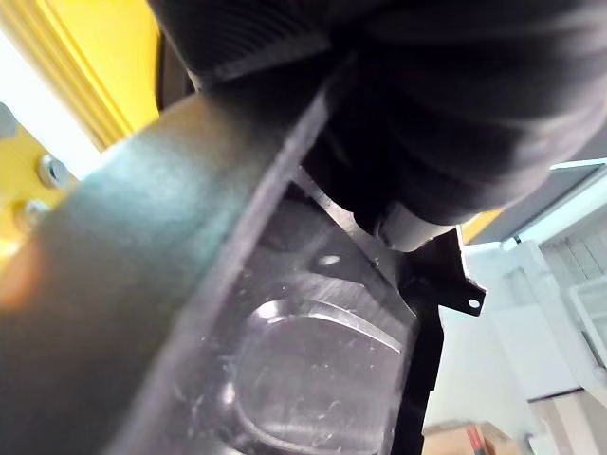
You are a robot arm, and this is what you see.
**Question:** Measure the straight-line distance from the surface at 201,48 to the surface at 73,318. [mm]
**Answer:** 61 mm or so.

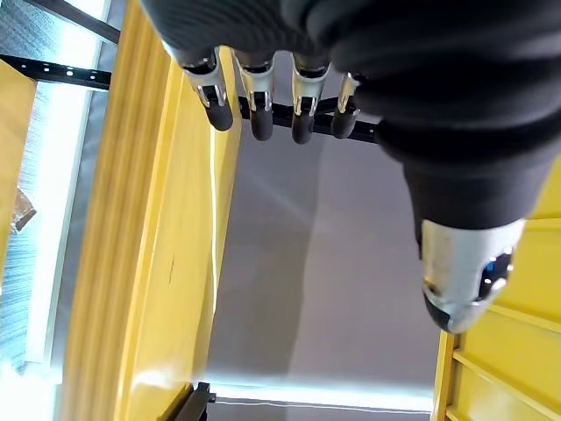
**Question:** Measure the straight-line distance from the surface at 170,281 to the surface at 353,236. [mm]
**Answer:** 754 mm or so.

